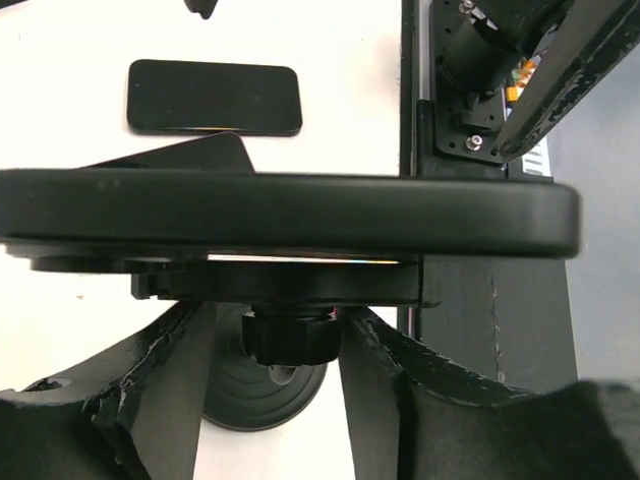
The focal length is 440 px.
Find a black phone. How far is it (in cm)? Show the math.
Pixel: (189, 97)
Edge pixels: (127, 95), (299, 99)
Apparent span = √((299 - 127)² + (99 - 95)²) = 172 px
Real span ≈ 14.6 cm
Depth = focal length × real span / apparent span = 440 × 14.6 / 172 = 37.3 cm
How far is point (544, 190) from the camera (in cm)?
6.4
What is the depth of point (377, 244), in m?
0.065
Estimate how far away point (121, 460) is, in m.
0.064
